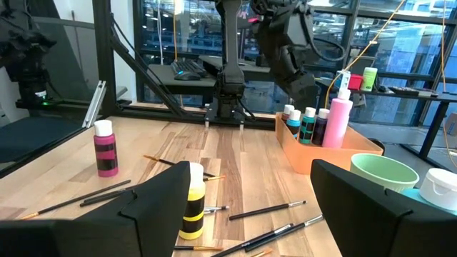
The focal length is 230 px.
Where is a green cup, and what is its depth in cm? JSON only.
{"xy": [375, 167], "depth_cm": 35.1}
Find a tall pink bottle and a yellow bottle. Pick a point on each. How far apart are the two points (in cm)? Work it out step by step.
Tall pink bottle: at (341, 104), depth ≈ 57.4 cm
Yellow bottle: at (191, 230), depth ≈ 29.8 cm
Difference across the image ≈ 37.7 cm
Depth difference = 57.4 - 29.8 = 27.6 cm
Straight-line distance = √(difference across the image² + depth difference²) = √(37.7² + 27.6²) = 46.7 cm
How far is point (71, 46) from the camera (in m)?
1.621
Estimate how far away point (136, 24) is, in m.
3.082
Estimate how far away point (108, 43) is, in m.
0.651
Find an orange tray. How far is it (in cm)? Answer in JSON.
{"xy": [302, 153], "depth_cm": 47.4}
